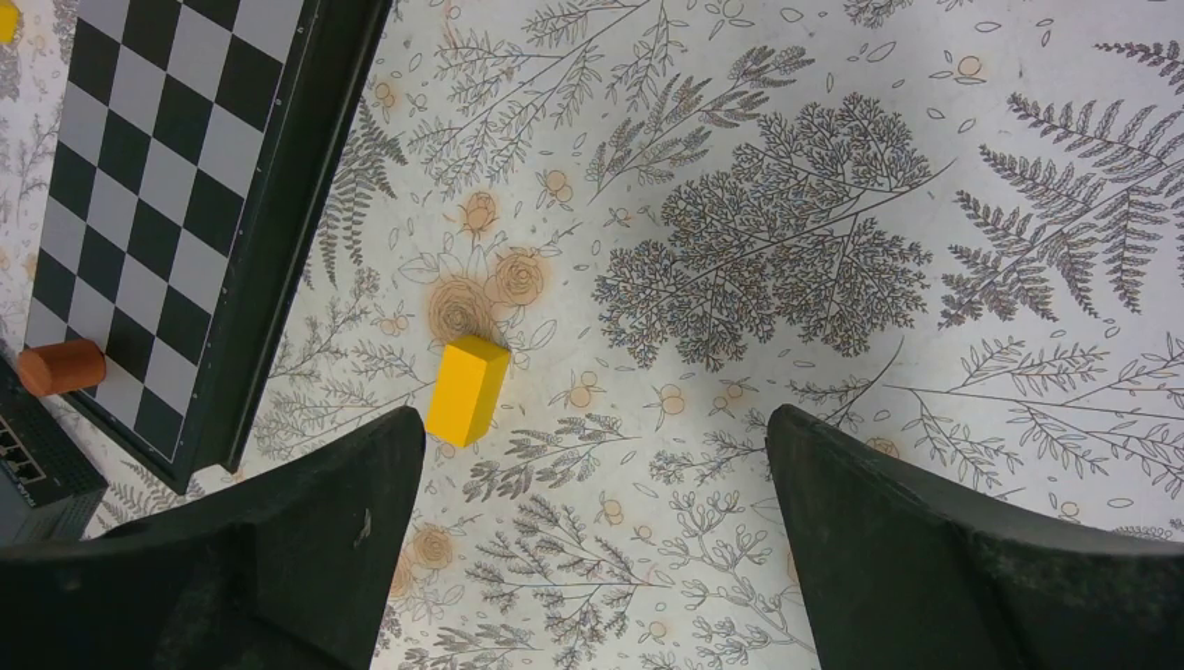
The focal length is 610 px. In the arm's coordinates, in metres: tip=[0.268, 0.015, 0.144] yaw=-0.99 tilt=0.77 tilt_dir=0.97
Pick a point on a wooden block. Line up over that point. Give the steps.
Wooden block: at (475, 362)
Going straight down, the gripper lands at: (703, 332)
Offset right in the picture: about -0.106 m
Offset up in the picture: about -0.015 m
Picture right, in the arm's axes = (cos(yaw), sin(yaw)) = (cos(-0.99), sin(-0.99)) = (0.549, -0.836)
Picture up, in the arm's axes = (-sin(yaw), cos(yaw)) = (0.836, 0.549)
Move = offset right * picture right + offset up * picture up = -0.106 * (0.549, -0.836) + (-0.015) * (0.836, 0.549) = (-0.071, 0.080) m
Target = tip + move = (0.268, 0.015) + (-0.071, 0.080) = (0.197, 0.095) m
Length of the move = sqrt((-0.071)^2 + 0.080^2) = 0.107 m
Lined up to begin with (within 0.02 m)? 0.107 >= 0.02, so no
